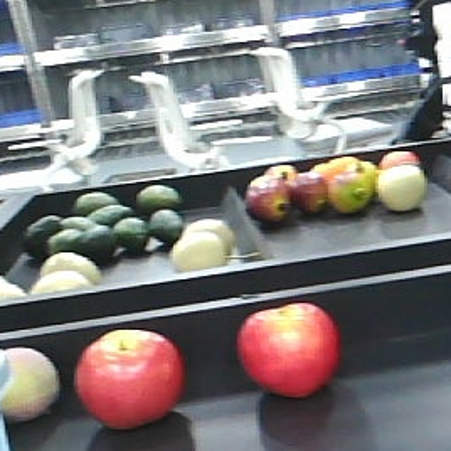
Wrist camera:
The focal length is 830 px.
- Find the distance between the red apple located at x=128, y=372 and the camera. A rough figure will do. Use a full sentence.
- The image puts the red apple located at x=128, y=372 at a depth of 0.77m.
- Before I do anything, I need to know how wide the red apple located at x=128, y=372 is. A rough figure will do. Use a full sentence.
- The physical width of the red apple located at x=128, y=372 comes out to 0.10m.
